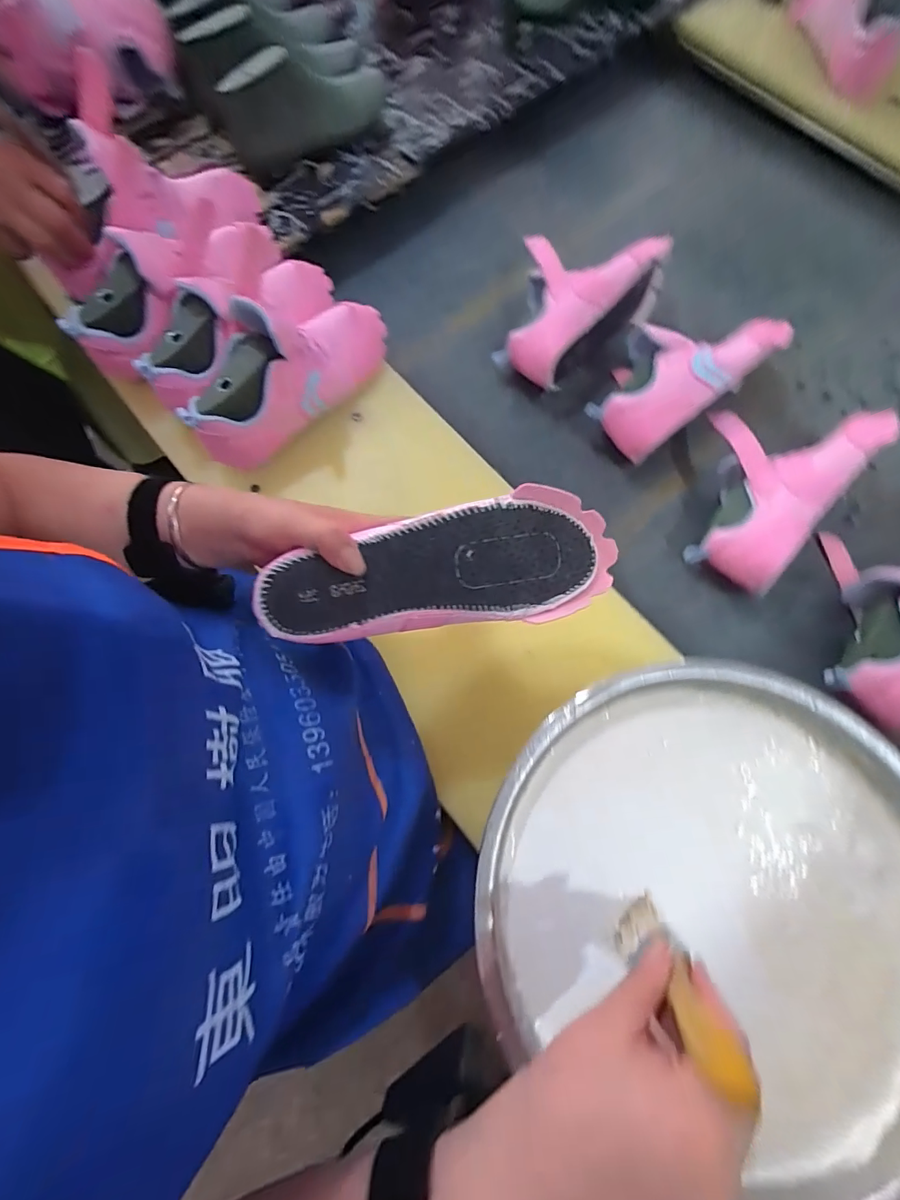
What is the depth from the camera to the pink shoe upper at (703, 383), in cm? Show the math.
Edge pixels: (620, 454), (787, 321)
True size across the line of sight ~ 25.8 cm
Apparent size = sqrt((787 - 620)**2 + (454 - 321)**2) = 213 px
Focal length ~ 460 px
Distance from the camera = focal length * true size / apparent size = 460 * 25.8 / 213 = 55.7 cm
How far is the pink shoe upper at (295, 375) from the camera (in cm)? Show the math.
Edge pixels: (181, 417), (378, 311)
True size across the line of sight ~ 23.9 cm
Apparent size = sqrt((378 - 181)**2 + (417 - 311)**2) = 224 px
Distance from the camera = focal length * true size / apparent size = 460 * 23.9 / 224 = 49.1 cm
